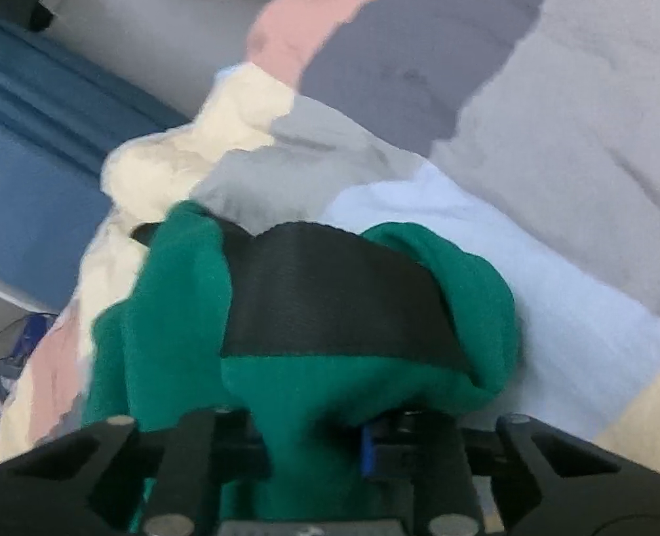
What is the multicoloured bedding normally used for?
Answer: It is normally used to cover a bed and keep a sleeper warm.
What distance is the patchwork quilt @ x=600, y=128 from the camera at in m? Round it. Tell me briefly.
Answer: Along the camera's viewing axis, the patchwork quilt @ x=600, y=128 is 0.2 metres out.
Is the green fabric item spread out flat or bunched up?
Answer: The green fabric item is bunched up.
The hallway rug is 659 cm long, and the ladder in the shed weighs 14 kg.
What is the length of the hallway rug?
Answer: 659 cm
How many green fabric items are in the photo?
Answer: One
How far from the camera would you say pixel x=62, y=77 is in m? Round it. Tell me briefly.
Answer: The distance from the camera to pixel x=62, y=77 is 1.7 metres.
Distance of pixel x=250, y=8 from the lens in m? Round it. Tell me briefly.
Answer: Pixel x=250, y=8 sits 2.0 metres from the camera.
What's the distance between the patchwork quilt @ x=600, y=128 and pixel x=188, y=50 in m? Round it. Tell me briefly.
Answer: Straight-line distance, the patchwork quilt @ x=600, y=128 to pixel x=188, y=50: 2.2 metres.
